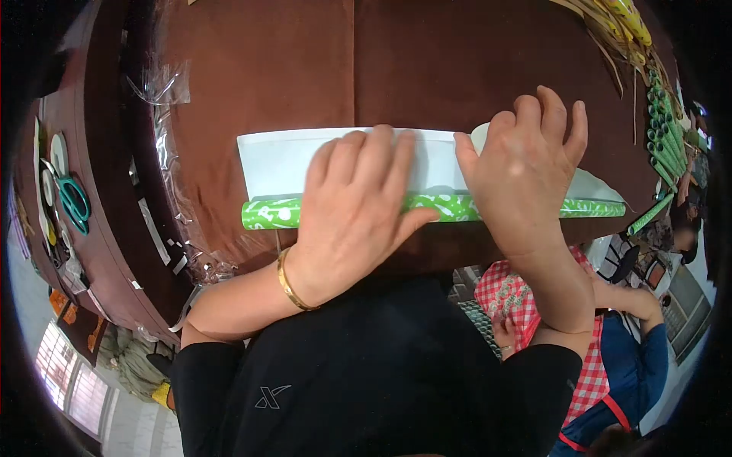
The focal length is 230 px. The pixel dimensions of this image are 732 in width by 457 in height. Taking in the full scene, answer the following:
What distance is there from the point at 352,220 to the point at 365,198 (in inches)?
0.69

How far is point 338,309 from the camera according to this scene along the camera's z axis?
0.261m

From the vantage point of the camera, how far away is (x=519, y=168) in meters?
0.132

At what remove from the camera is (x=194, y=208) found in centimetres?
21.8

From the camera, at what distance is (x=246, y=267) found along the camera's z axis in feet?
0.871

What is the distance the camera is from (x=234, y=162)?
0.200 metres

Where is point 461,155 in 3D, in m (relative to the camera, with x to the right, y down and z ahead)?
(0.085, -0.065, 0.190)

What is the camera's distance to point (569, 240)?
0.289 metres

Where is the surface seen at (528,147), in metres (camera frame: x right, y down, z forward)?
(0.114, -0.056, 0.127)

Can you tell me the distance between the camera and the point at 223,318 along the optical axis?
0.198m

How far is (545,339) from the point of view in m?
0.196

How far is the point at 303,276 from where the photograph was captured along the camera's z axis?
0.178 m

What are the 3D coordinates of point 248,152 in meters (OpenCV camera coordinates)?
(-0.113, -0.072, 0.195)
